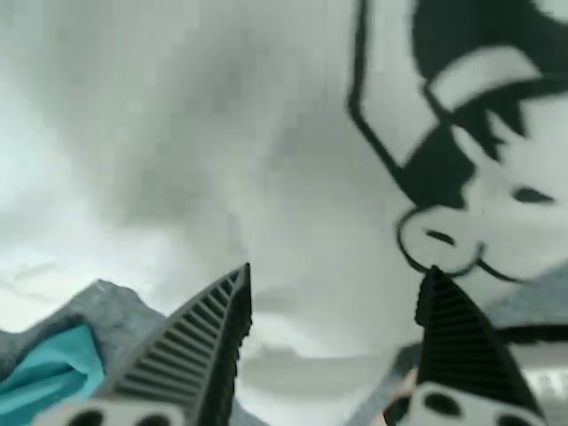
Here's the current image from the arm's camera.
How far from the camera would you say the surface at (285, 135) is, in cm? 13.5 centimetres from the camera.
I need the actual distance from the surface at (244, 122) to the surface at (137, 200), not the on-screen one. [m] Approximately 0.047 metres.
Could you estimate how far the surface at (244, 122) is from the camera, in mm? Estimated at 132 millimetres.
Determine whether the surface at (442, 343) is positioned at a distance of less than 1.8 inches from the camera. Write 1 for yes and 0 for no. 0
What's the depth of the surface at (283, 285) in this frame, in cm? Maybe 16.5 centimetres.
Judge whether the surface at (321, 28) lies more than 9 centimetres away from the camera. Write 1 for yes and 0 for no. 1
